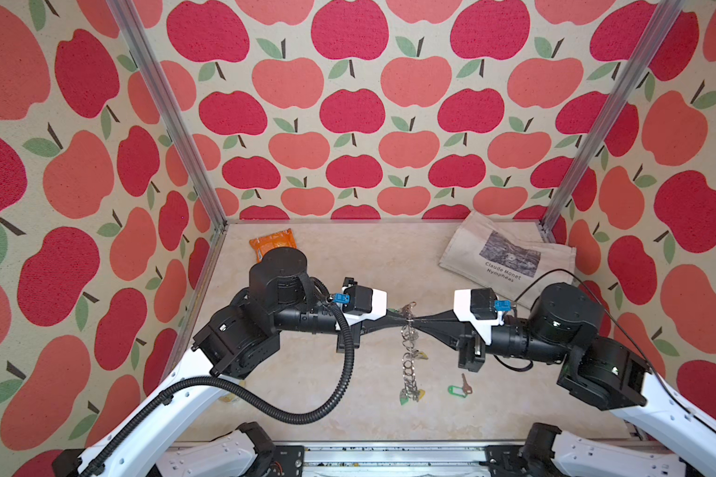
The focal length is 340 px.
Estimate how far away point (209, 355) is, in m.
0.419
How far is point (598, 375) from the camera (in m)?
0.416
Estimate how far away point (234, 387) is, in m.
0.390
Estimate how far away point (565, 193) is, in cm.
113.9
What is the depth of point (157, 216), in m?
0.916
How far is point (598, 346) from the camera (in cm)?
44.4
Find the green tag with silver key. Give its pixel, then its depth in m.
(463, 391), 0.849 m
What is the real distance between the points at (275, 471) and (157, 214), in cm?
70.6
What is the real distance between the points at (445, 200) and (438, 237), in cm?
13.7
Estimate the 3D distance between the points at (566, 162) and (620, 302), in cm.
45.7
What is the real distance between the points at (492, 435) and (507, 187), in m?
0.771
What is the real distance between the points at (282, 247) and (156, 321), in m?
0.663
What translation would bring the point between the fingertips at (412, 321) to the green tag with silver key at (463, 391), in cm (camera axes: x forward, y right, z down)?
33.5, 17.0, 24.0
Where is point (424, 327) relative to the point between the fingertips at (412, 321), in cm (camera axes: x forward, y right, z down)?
-0.2, 1.7, 0.8
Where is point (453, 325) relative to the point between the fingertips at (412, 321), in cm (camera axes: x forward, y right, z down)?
-4.0, 5.1, -0.3
